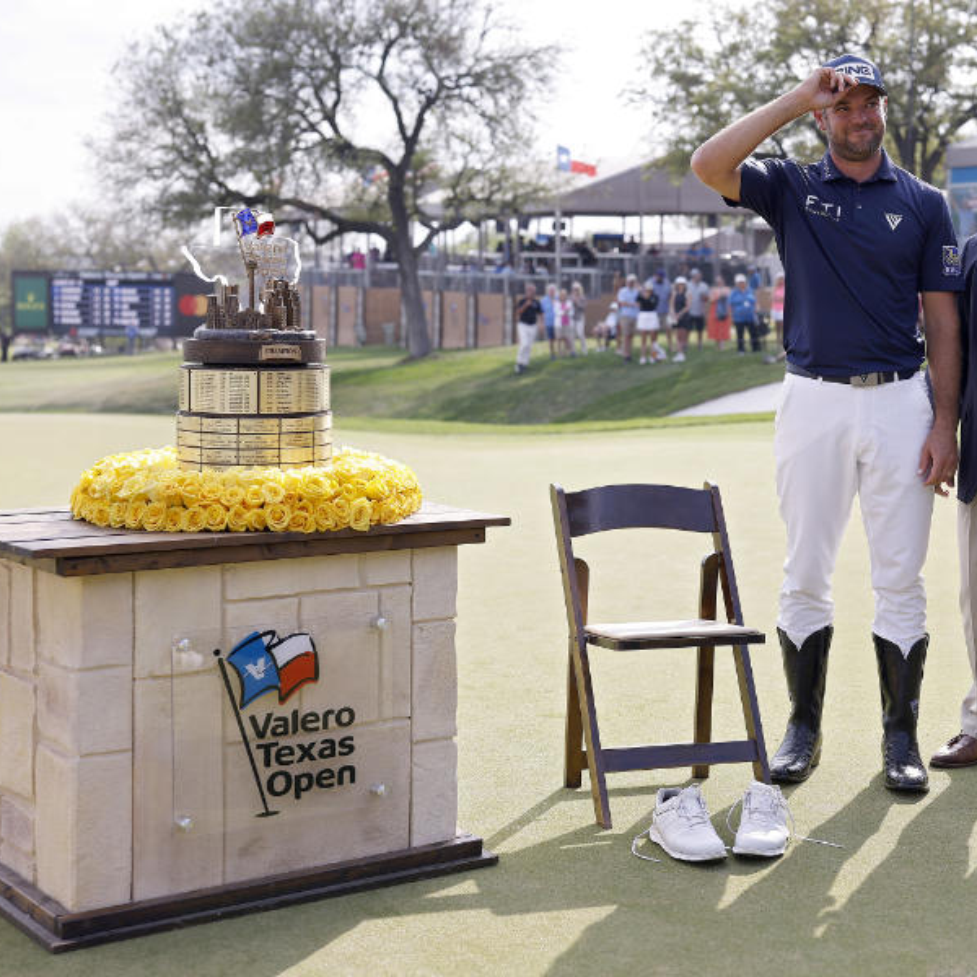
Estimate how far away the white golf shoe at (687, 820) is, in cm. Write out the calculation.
Edges: (650, 841), (723, 841)
Physical size parallel to the image plane ≈ 21.3 cm
Size in the image = 723 - 650 = 73 px
Focal length ≈ 1730 px
Depth = focal length · physical size / size in the image = 1730 · 21.3 / 73 = 504.8 cm
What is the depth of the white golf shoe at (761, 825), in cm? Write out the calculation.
Edges: (759, 781), (759, 859)
Physical size parallel to the image plane ≈ 22.6 cm
Size in the image = 859 - 781 = 78 px
Depth = focal length · physical size / size in the image = 1730 · 22.6 / 78 = 501.3 cm
